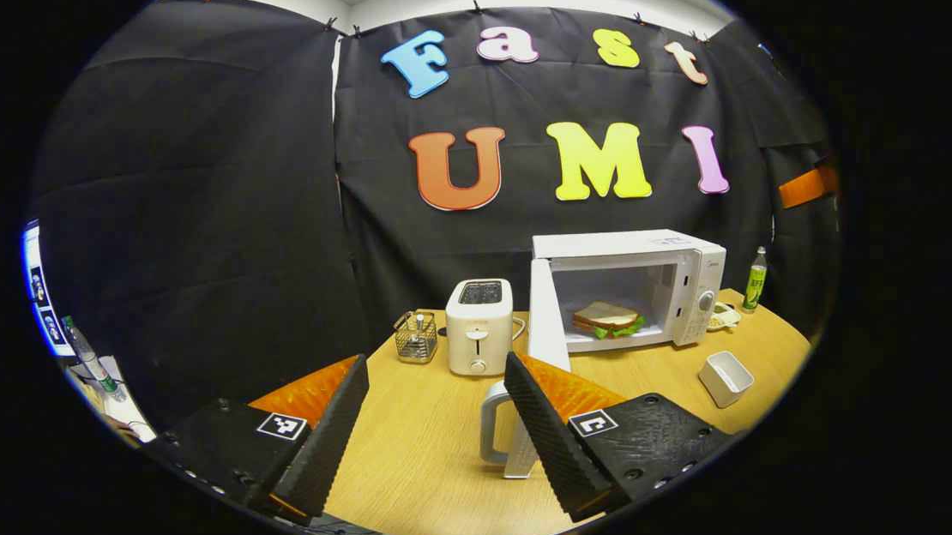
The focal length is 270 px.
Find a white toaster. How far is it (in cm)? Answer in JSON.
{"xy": [479, 325], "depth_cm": 42.0}
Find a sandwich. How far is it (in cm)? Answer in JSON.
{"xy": [605, 320], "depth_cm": 44.9}
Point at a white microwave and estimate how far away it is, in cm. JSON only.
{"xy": [624, 251], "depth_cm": 39.0}
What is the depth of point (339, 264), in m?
0.811
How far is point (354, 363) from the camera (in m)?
0.127
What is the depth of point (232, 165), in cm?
52.3
